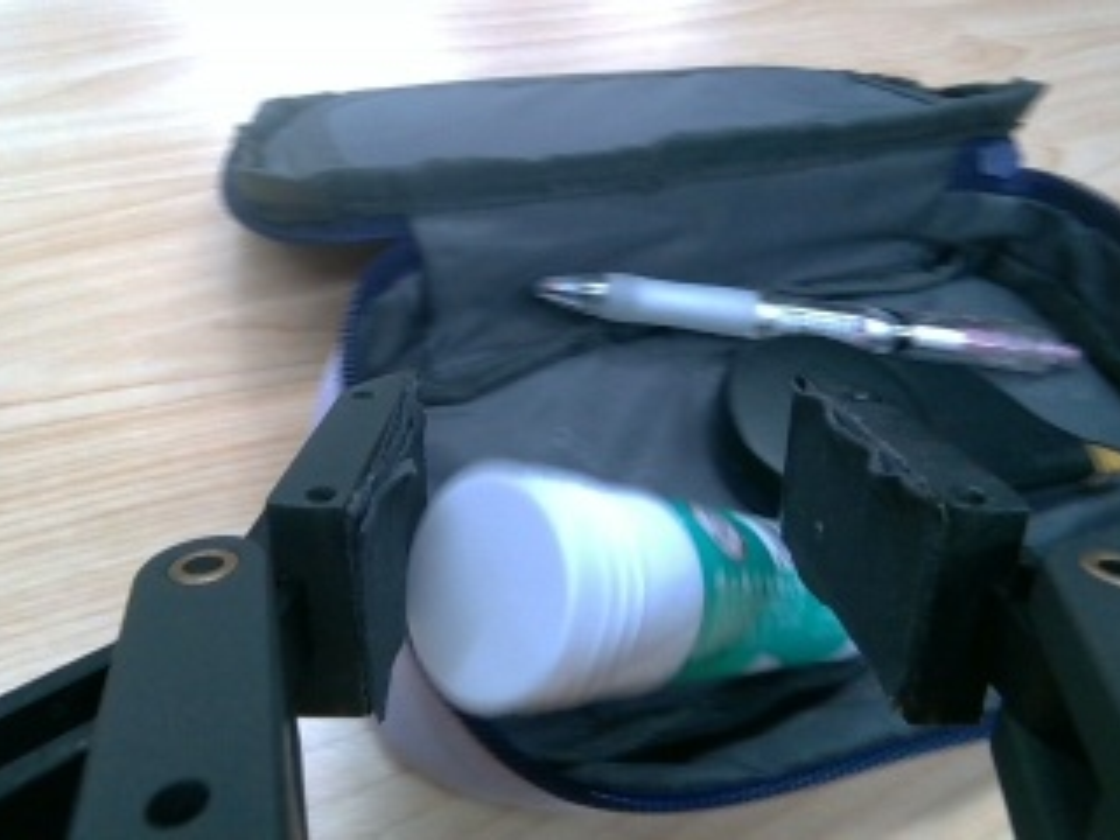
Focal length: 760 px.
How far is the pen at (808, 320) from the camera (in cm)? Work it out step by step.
Real span ≈ 14.7 cm
Edge pixels: (536, 287), (1082, 355)
Span in the image = √((1082 − 536)² + (355 − 287)²) = 550 px
Depth = focal length × real span ÷ span in the image = 760 × 14.7 ÷ 550 = 20.3 cm
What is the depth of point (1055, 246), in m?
0.21
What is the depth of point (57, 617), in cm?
14.7
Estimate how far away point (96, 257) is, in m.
0.20
